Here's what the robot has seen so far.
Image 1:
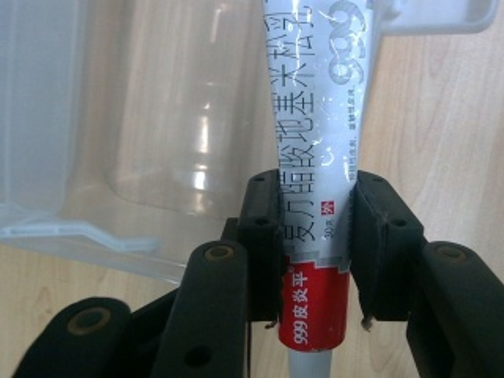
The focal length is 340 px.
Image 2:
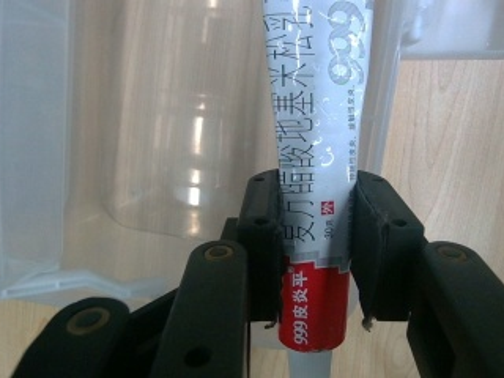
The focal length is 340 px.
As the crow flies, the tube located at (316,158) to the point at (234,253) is 3 centimeters.
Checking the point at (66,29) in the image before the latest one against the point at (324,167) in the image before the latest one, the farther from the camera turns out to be the point at (66,29) in the image before the latest one.
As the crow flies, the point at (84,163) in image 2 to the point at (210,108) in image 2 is 11 centimeters.
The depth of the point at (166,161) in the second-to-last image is 27 centimeters.
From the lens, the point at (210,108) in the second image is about 24 centimeters away.
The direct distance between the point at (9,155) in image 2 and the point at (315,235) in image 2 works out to 28 centimeters.
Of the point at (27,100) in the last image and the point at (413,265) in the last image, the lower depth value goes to the point at (413,265) in the last image.
